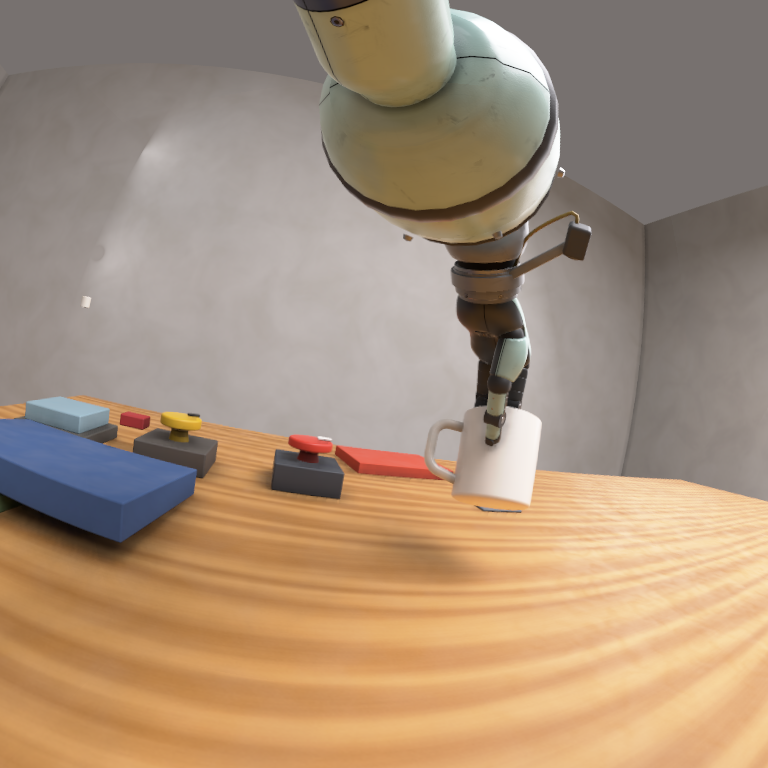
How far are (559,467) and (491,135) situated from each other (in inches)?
119.80

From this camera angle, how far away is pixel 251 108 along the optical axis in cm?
206.0

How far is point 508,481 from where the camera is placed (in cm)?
35.4

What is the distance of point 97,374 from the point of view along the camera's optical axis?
1.896 metres

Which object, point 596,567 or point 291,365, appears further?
point 291,365

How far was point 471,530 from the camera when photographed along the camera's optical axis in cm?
54.1

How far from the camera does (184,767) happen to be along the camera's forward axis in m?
0.094

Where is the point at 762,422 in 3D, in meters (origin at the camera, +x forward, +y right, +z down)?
(1.727, 2.582, 0.263)

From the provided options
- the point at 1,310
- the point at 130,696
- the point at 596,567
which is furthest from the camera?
the point at 1,310

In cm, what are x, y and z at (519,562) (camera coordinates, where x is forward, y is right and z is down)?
(43.1, 17.1, 22.5)

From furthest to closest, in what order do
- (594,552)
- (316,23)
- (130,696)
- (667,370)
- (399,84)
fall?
1. (667,370)
2. (594,552)
3. (130,696)
4. (399,84)
5. (316,23)

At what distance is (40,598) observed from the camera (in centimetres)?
15.8

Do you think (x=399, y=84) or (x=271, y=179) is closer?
(x=399, y=84)

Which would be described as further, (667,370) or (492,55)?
(667,370)

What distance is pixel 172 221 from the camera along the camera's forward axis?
1983mm

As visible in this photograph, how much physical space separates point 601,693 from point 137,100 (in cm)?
336.6

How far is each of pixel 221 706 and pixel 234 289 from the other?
88.28 inches

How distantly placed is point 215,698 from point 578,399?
3095mm

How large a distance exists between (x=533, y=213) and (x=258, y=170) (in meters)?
2.446

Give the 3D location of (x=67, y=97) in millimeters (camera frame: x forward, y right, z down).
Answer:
(1642, -2413, -2185)

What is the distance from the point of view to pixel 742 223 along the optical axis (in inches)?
75.56

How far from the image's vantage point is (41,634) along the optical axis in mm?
130

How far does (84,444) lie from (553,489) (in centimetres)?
104.7
